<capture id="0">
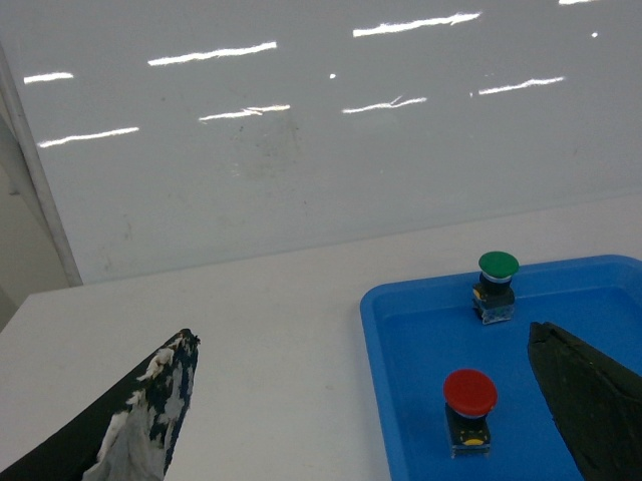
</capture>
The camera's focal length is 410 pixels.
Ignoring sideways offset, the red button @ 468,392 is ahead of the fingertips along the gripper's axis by 12.3 centimetres.
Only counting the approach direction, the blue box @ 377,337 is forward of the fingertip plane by 22.5 centimetres.
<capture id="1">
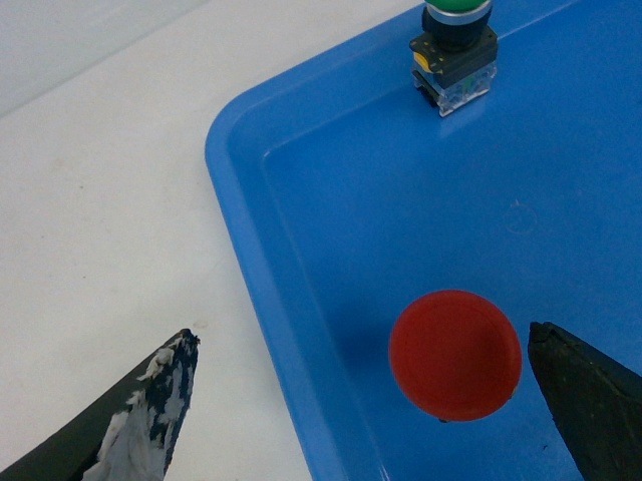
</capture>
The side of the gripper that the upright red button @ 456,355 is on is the right.
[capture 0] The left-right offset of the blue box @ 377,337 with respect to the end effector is 3.7 centimetres right.
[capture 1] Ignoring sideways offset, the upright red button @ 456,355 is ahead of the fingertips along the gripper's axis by 0.8 centimetres.
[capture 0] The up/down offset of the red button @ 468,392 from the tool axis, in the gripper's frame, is 16.9 centimetres down.
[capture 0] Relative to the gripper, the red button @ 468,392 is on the right.
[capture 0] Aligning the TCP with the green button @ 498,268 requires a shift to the right.
